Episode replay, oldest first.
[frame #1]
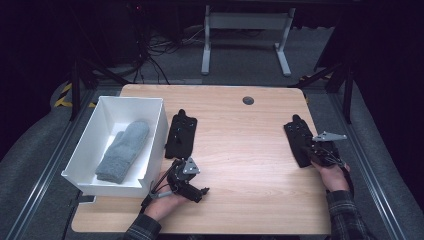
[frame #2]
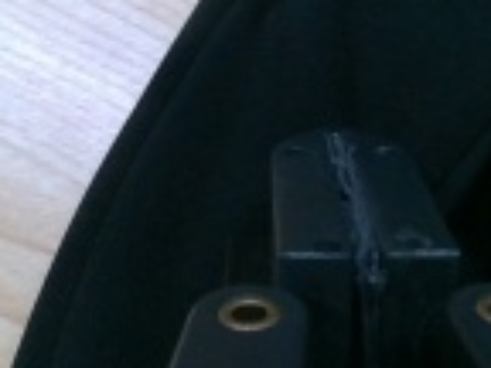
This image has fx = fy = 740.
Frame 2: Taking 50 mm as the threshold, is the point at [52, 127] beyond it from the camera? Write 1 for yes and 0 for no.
1

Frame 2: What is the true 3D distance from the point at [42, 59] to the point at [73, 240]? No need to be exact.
Roughly 36 mm

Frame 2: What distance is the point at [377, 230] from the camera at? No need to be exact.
Roughly 76 mm

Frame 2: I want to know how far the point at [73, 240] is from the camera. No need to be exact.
Roughly 117 mm

